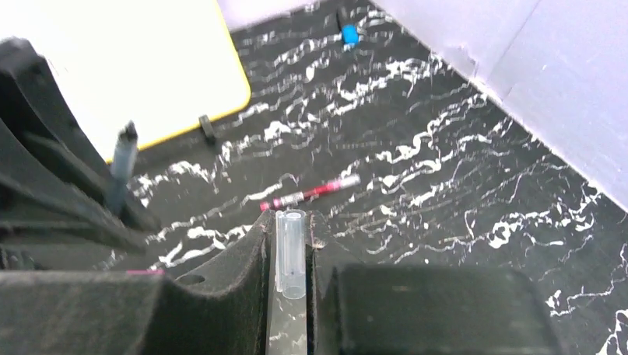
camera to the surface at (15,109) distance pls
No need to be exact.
about 161 mm

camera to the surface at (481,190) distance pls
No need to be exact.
about 477 mm

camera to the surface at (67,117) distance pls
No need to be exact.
about 180 mm

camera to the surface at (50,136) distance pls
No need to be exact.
about 172 mm

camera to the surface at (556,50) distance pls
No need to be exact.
about 465 mm

